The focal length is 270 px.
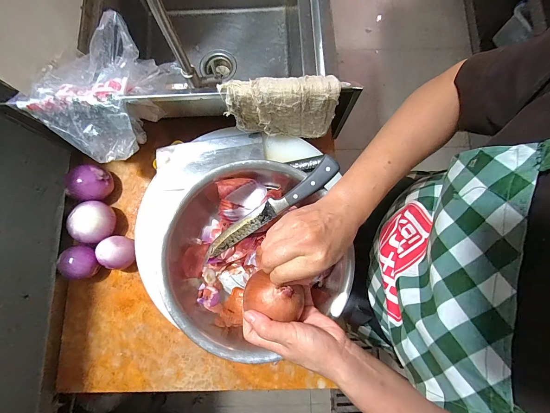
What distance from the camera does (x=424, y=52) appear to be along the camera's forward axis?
4.986 feet

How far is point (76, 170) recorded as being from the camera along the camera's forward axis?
1.777 feet

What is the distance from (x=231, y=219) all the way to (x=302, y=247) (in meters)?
0.226

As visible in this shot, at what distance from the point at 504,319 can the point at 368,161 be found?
0.184 m

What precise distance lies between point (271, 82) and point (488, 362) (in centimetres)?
39.9

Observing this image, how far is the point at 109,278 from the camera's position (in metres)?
0.565

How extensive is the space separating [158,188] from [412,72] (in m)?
1.587

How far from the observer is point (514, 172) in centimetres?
20.1

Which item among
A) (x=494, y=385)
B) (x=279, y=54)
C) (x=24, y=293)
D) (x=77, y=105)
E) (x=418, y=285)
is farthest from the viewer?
(x=279, y=54)

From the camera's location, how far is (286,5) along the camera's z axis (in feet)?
2.664

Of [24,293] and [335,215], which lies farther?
[24,293]

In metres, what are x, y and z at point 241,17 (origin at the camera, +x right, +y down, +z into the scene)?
(-0.102, -0.574, 0.826)

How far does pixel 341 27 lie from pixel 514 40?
813mm

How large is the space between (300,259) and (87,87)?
412 millimetres

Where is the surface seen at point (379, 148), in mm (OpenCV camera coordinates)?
(120, -67, 310)

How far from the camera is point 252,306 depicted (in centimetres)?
30.1

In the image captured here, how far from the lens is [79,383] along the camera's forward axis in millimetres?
531

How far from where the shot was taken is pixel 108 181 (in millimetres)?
564

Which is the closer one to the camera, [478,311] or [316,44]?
[478,311]

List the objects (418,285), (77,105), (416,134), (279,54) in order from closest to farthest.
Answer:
(418,285) < (416,134) < (77,105) < (279,54)

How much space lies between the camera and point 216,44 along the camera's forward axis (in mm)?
801

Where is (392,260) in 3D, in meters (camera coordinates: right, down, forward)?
(0.140, 0.064, 0.323)

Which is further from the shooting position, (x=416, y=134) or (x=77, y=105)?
(x=77, y=105)
